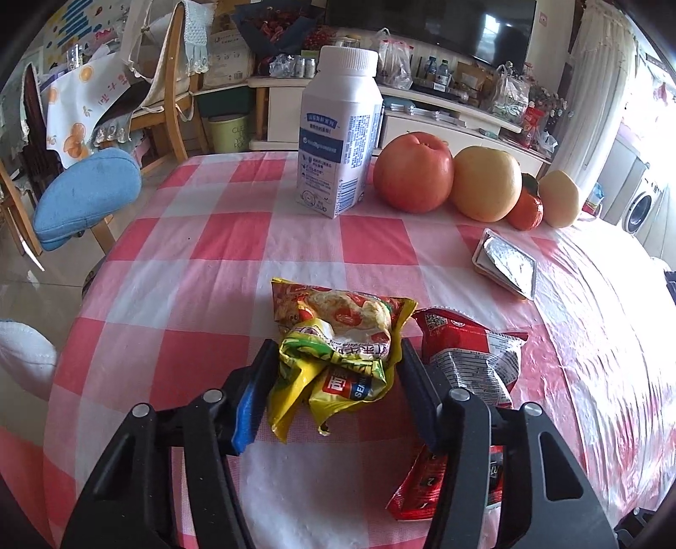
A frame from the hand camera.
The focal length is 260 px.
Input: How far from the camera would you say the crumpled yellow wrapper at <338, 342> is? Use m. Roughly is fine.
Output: Maybe 0.10m.
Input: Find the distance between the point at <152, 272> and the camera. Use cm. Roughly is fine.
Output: Somewhere near 15cm.
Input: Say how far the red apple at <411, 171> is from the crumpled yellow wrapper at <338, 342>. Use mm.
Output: That's roughly 156mm.
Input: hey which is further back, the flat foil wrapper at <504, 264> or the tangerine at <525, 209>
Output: The tangerine, I'd say.
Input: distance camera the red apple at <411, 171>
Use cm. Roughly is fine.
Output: 19cm from the camera.
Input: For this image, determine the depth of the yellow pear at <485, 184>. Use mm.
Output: The yellow pear at <485, 184> sits about 197mm away.
